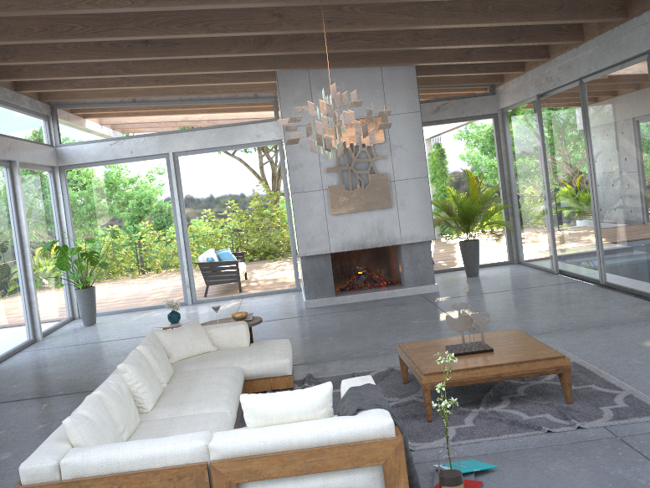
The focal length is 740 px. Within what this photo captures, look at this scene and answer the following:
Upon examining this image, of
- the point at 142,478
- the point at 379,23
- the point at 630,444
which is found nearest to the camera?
the point at 142,478

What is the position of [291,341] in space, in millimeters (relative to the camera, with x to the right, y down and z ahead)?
(-393, 1132, 8691)

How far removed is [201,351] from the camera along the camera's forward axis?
693 centimetres

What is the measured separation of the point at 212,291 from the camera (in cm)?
1307

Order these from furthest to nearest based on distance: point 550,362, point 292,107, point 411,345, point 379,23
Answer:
point 292,107, point 379,23, point 411,345, point 550,362

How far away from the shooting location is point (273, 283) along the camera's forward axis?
13.1 m

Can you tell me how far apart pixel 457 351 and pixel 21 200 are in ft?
25.0

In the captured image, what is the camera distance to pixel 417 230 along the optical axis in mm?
11030

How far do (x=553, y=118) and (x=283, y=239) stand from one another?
4.94m

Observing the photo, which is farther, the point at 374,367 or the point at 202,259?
the point at 202,259

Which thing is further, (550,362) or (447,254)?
(447,254)

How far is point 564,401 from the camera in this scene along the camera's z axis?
534cm

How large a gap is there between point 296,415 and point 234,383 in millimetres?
1999

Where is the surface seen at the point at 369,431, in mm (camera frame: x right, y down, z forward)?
(222, 942, 3767)

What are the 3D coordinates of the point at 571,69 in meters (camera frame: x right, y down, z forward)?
(3.22, -2.28, 9.74)

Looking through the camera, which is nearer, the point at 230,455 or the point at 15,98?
the point at 230,455

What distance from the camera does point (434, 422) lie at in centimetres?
520

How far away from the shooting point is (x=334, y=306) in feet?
35.6

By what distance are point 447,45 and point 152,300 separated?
6904 millimetres

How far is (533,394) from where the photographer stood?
5572 mm

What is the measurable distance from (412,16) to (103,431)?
18.3 feet

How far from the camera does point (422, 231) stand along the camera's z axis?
435 inches

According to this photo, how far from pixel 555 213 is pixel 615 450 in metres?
7.48
